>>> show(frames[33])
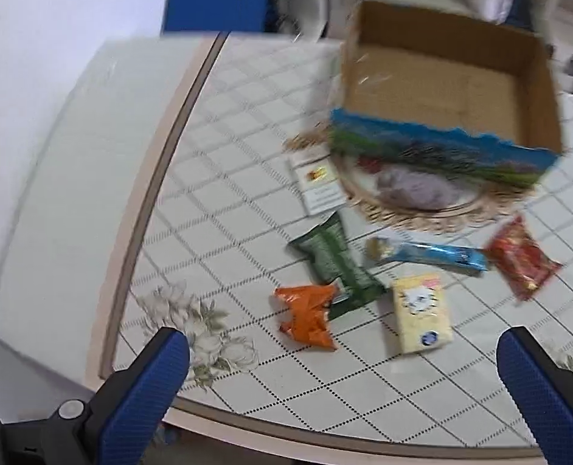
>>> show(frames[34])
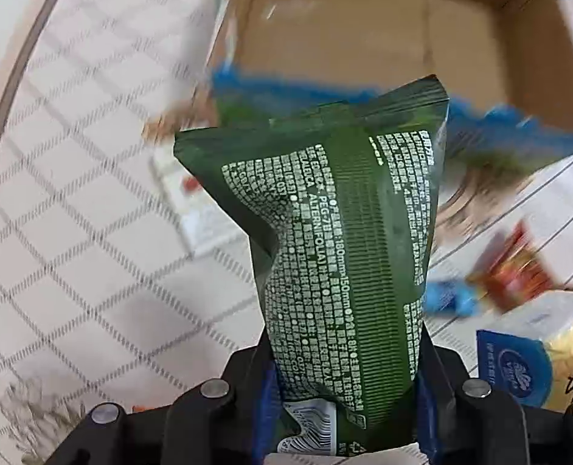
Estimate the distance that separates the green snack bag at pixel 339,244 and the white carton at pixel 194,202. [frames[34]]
261 millimeters
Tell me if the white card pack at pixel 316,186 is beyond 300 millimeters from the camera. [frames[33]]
Yes
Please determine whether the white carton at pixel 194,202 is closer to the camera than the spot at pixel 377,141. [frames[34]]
No
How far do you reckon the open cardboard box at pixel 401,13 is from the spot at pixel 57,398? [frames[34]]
548 millimeters
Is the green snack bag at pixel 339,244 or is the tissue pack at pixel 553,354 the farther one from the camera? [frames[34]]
The tissue pack
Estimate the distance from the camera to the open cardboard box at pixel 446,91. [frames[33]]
562 millimeters
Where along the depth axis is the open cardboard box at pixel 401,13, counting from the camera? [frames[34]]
365 millimeters
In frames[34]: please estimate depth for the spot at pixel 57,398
286 millimeters
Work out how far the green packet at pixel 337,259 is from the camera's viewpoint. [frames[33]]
464 millimeters
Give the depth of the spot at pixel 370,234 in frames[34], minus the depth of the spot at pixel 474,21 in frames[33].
-406 millimeters
